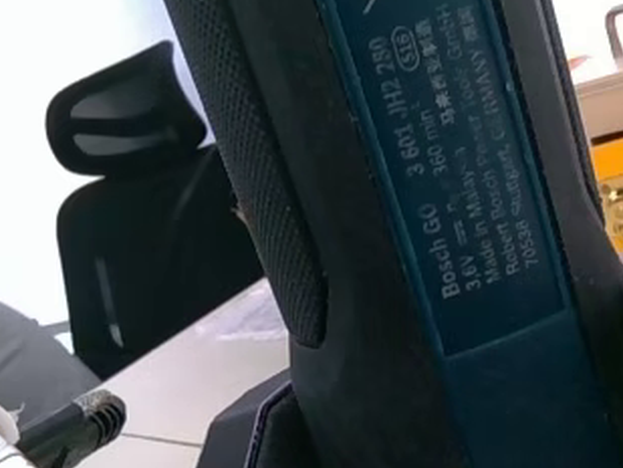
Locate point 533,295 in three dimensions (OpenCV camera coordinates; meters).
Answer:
(0.019, 0.005, 0.067)

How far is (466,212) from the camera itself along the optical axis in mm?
65

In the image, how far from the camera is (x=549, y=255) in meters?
0.067

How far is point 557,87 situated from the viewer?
0.066m

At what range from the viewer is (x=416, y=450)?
69 millimetres

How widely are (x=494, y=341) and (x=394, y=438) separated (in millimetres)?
13

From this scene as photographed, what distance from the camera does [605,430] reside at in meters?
0.070

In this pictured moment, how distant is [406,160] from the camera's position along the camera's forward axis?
0.064 meters

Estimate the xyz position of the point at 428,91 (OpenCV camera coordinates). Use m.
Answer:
(0.009, -0.011, 0.064)

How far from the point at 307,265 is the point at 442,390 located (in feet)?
0.052

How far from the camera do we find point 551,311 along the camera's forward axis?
6.8 cm

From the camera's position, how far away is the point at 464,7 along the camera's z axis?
0.208 ft

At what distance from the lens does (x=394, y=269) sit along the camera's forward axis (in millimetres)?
66

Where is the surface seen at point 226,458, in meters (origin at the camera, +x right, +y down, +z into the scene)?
(-0.008, 0.021, 0.076)

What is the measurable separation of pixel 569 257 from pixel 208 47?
3.5 cm
